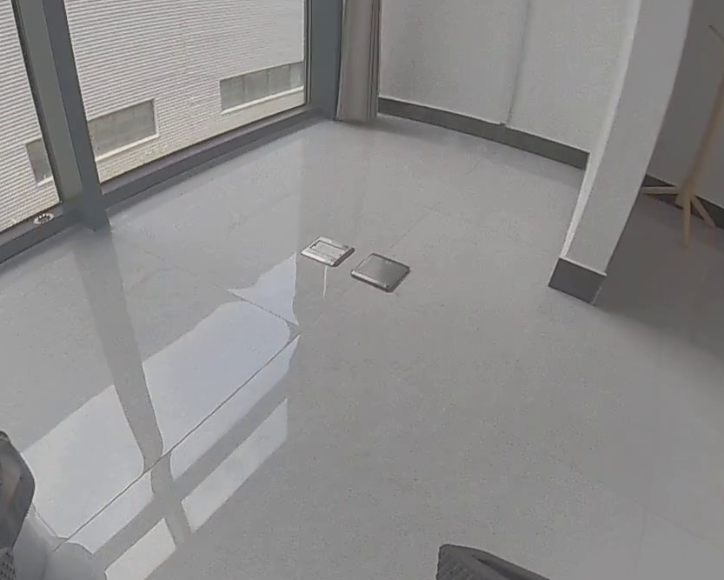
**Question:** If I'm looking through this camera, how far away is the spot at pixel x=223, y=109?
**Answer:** Roughly 183.1 cm.

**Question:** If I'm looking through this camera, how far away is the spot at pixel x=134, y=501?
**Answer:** Roughly 61.6 cm.

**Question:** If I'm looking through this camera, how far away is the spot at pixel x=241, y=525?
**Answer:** Roughly 62.8 cm.

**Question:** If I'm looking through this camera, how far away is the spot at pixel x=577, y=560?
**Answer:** Roughly 67.6 cm.

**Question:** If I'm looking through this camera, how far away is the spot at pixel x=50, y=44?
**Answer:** Roughly 91.9 cm.

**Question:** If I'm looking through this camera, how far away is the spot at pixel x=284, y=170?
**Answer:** Roughly 175.9 cm.

